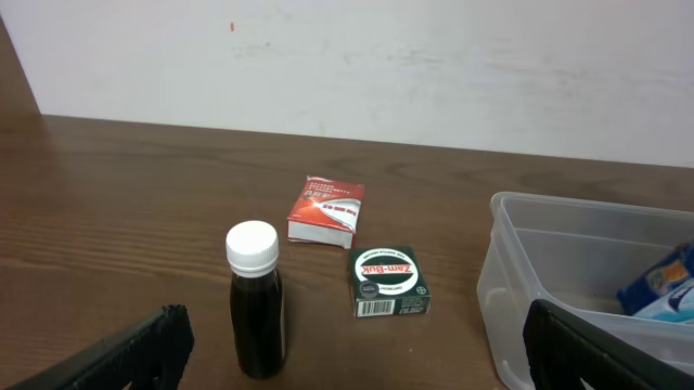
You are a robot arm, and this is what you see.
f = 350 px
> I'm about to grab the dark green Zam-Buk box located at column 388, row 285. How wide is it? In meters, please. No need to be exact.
The real-world width of the dark green Zam-Buk box located at column 388, row 285 is close to 0.06 m.
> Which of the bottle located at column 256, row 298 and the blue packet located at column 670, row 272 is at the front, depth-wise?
In this photo, of the bottle located at column 256, row 298 and the blue packet located at column 670, row 272, the one closer to the camera is the bottle.
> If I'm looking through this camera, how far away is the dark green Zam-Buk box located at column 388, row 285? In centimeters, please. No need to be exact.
The dark green Zam-Buk box located at column 388, row 285 has a depth from the camera of 30 cm.
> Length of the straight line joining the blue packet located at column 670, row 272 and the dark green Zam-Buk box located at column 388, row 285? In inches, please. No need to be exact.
The Euclidean distance from the blue packet located at column 670, row 272 to the dark green Zam-Buk box located at column 388, row 285 measures 9 in.
